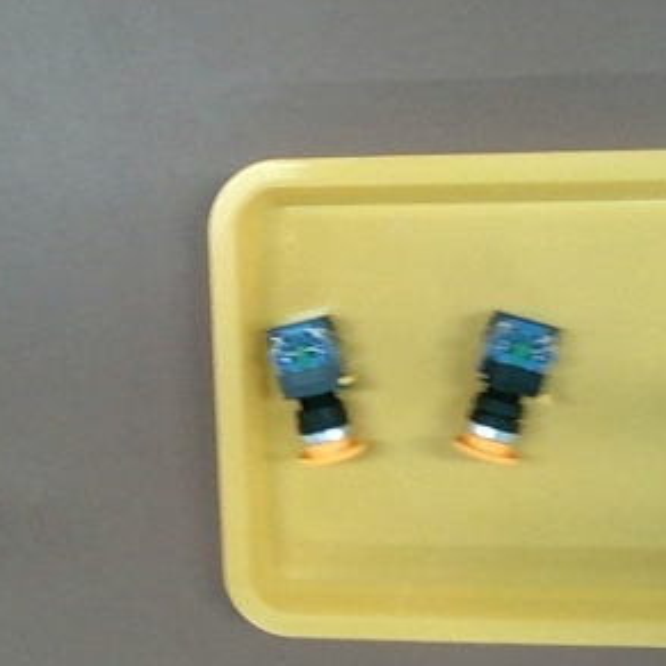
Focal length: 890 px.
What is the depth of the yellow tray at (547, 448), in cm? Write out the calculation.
Real size ≈ 26.3 cm
Edge pixels: (547, 153), (547, 642)
Size in pixels = 642 − 153 = 489 px
Depth = focal length × real size / size in pixels = 890 × 26.3 / 489 = 47.9 cm
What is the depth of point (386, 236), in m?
0.481
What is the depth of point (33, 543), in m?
0.545
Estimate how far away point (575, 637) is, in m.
0.489
